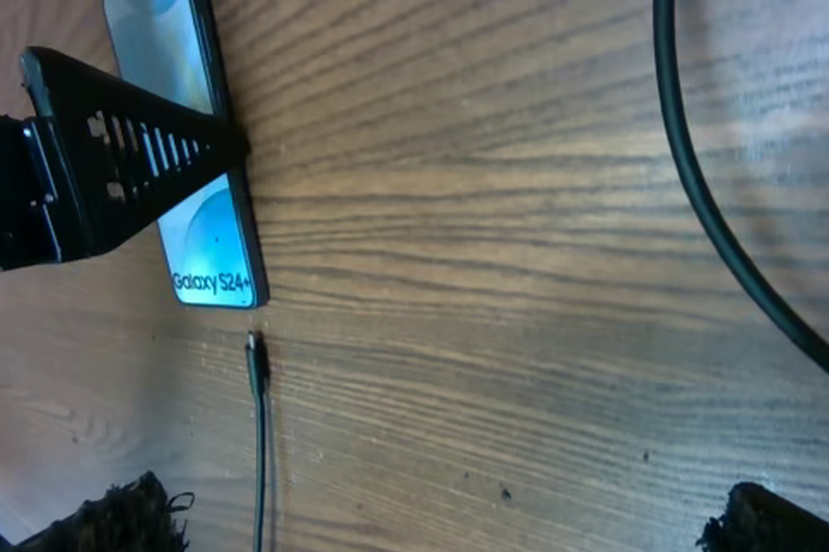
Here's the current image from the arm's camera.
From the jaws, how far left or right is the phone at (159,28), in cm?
13.5 centimetres left
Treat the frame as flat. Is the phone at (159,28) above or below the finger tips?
above
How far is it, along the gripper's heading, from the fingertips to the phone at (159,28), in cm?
20.4 centimetres
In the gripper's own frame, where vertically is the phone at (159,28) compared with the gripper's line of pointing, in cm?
8.2 centimetres up
